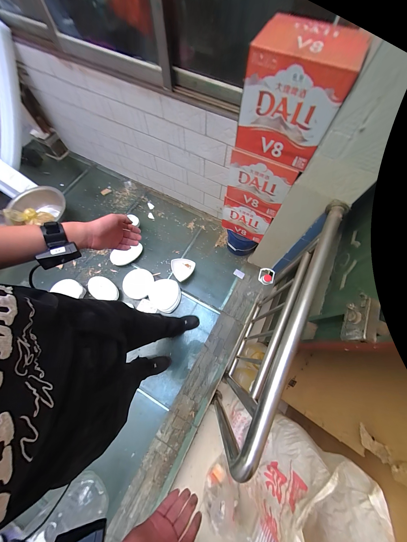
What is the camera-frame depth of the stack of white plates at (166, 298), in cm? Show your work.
Edge pixels: (164, 278), (164, 313)
Real size parallel to the image plane ≈ 26.2 cm
Size in pixels = 313 - 278 = 35 px
Focal length ≈ 190 px
Depth = focal length * real size / size in pixels = 190 * 26.2 / 35 = 142.2 cm
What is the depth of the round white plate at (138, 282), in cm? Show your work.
Edge pixels: (122, 282), (154, 282)
Real size parallel to the image plane ≈ 24.1 cm
Size in pixels = 154 - 122 = 32 px
Depth = focal length * real size / size in pixels = 190 * 24.1 / 32 = 143.1 cm
